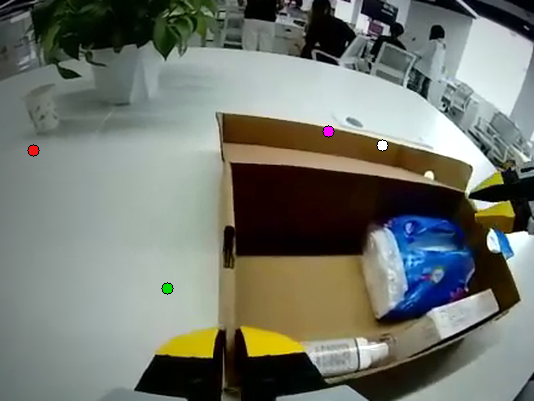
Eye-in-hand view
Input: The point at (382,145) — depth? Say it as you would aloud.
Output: thirty-seven centimetres
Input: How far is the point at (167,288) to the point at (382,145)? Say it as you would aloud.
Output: thirty-six centimetres
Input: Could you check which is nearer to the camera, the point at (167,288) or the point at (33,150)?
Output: the point at (167,288)
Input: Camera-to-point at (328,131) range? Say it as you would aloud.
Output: thirty-five centimetres
